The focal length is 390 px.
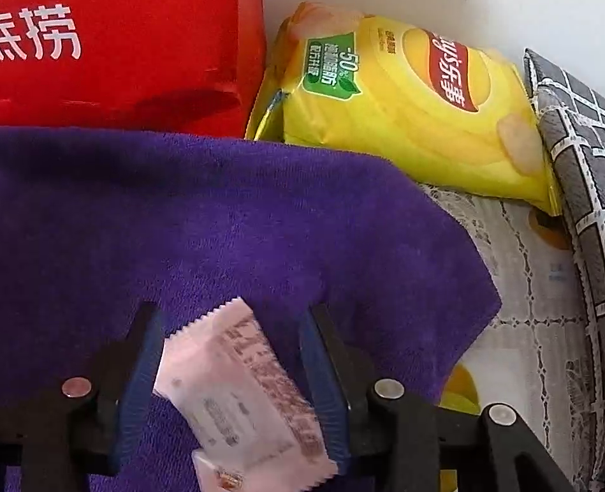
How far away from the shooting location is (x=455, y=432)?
7.2 cm

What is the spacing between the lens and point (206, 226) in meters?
0.175

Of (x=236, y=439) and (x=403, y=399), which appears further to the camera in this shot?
(x=236, y=439)

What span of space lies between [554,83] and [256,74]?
22.1 centimetres

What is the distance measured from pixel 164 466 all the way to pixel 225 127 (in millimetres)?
145

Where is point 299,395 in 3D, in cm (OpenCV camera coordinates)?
(0.1, 5.5, 13.7)

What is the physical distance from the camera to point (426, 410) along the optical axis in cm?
7.3

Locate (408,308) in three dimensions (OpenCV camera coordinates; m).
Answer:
(0.041, 0.024, 0.145)

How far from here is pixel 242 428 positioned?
12.2 centimetres

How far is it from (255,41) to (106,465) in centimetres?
17.4

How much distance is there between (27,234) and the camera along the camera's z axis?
16.3 centimetres

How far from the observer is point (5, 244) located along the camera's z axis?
0.159 metres

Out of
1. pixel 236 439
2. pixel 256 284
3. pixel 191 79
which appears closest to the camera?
pixel 236 439

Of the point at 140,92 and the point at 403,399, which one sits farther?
the point at 140,92

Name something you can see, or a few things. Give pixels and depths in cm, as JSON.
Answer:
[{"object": "single sachet", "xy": [248, 411], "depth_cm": 12.5}, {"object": "towel", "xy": [94, 226], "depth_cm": 17.0}]

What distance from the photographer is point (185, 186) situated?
173 mm

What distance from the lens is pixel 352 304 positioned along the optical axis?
6.08 inches

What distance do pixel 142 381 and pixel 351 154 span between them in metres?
0.127
